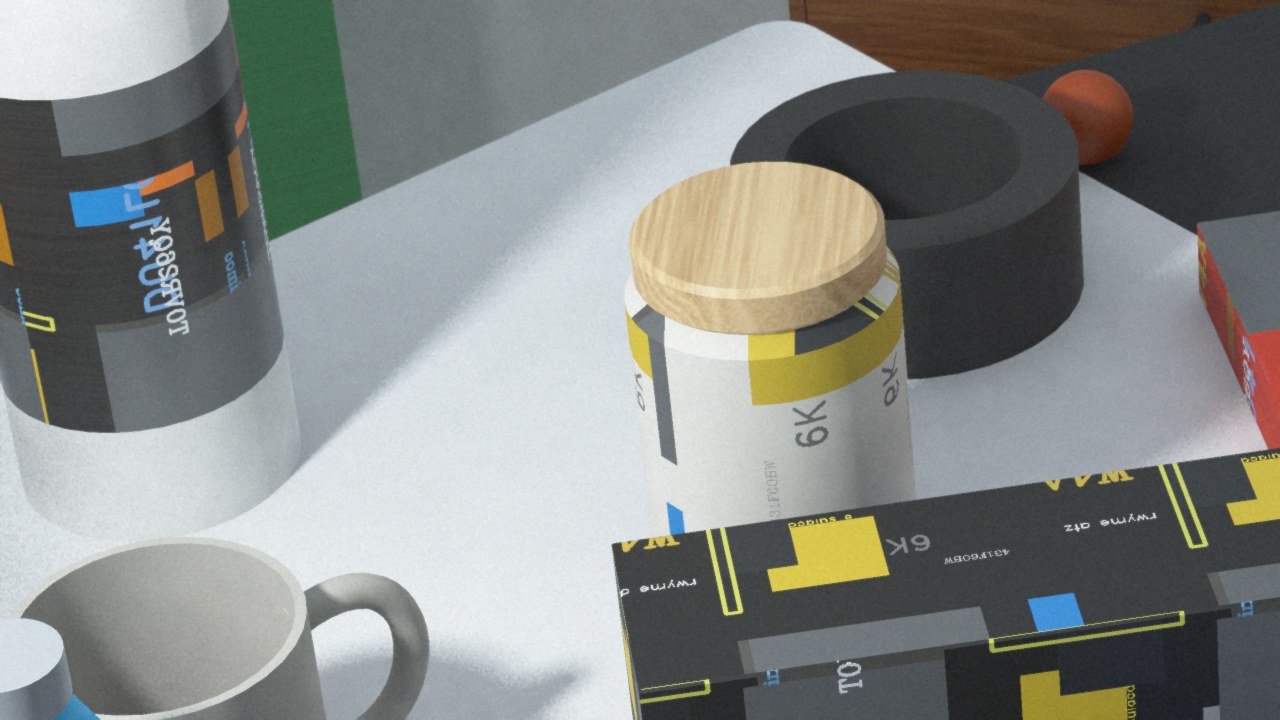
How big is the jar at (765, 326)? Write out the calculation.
Actual span ≈ 10.3 cm
Edges: (747, 163), (788, 517)
Span in pixels = √((788 - 747)² + (517 - 163)²) = 356 px
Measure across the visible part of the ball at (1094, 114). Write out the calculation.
Actual span ≈ 3.1 cm
Edges: (1072, 72), (1115, 153)
Span in pixels = √((1115 - 1072)² + (153 - 72)²) = 92 px
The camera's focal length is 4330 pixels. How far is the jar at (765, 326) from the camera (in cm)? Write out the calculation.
Distance = focal length · actual span / span in pixels = 4330 · 10.3 / 356 = 125.3 cm
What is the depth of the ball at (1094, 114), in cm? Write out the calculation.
Distance = focal length · actual span / span in pixels = 4330 · 3.1 / 92 = 145.9 cm
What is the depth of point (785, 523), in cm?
117.1
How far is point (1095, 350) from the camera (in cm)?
135.7
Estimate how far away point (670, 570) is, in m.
1.158
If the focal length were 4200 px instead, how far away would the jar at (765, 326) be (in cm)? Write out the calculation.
Distance = focal length · actual span / span in pixels = 4200 · 10.3 / 356 = 121.5 cm
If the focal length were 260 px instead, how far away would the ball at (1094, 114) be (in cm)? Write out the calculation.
Distance = focal length · actual span / span in pixels = 260 · 3.1 / 92 = 8.8 cm
